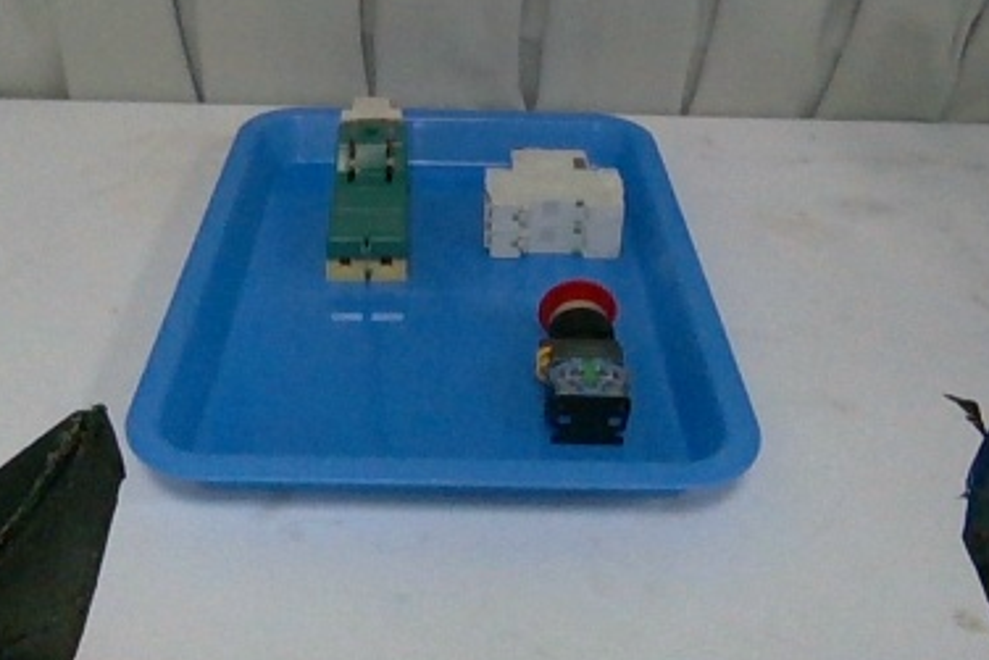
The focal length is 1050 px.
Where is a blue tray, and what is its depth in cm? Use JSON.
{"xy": [290, 379], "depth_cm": 50.6}
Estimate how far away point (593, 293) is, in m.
0.52
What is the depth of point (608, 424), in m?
0.46
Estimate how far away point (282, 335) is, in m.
0.54
